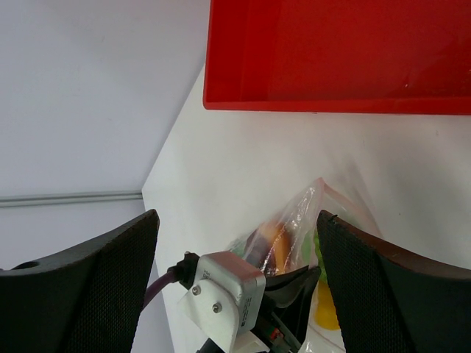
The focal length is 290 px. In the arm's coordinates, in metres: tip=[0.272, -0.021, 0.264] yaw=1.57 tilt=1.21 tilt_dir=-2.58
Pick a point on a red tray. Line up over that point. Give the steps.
Red tray: at (288, 55)
Spot straight below the gripper: (437, 197)
Error right in the image ≈ -0.193 m
Error up in the image ≈ 0.216 m
Image right, in the arm's axes = (cos(yaw), sin(yaw)) = (cos(1.57), sin(1.57)) = (0.001, 1.000)
Image up, in the arm's axes = (-sin(yaw), cos(yaw)) = (-1.000, 0.001)
Move = error right * image right + error up * image up = -0.193 * (0.001, 1.000) + 0.216 * (-1.000, 0.001) = (-0.216, -0.193) m
Goal = tip + move = (0.272, -0.021) + (-0.216, -0.193) = (0.056, -0.214) m
Distance to move = sqrt((-0.216)^2 + (-0.193)^2) = 0.290 m
Lined up before moving (within 0.02 m)? 0.290 >= 0.02, so no
